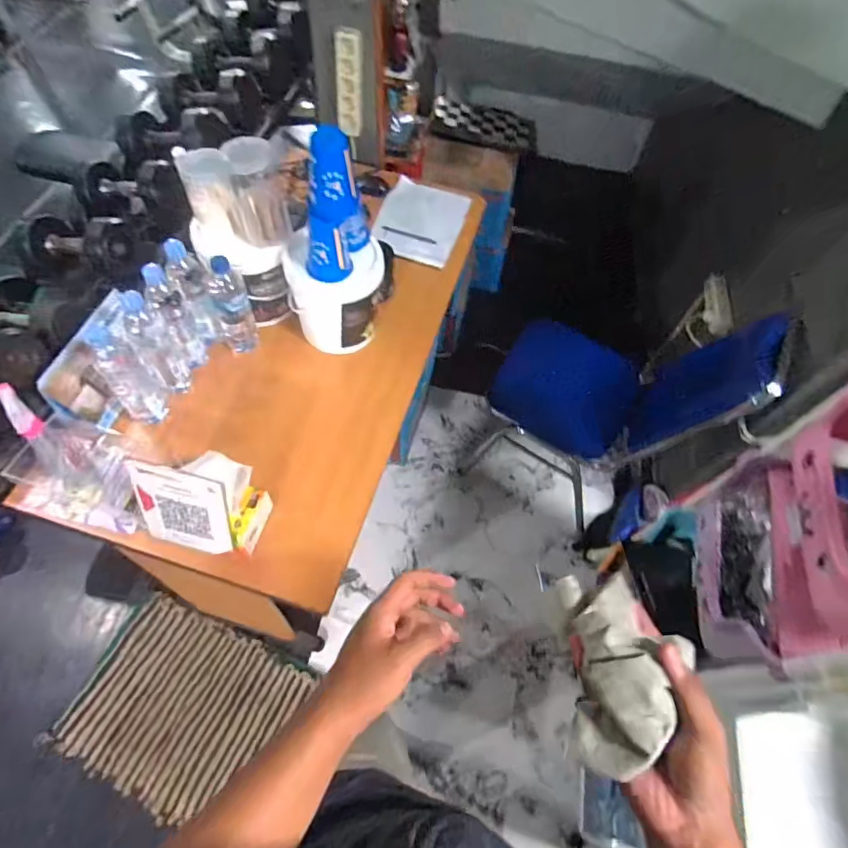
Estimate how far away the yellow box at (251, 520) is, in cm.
86.1
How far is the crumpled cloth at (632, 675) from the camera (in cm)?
40.9
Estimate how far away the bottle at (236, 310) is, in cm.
104.7
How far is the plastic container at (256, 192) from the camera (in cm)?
99.3
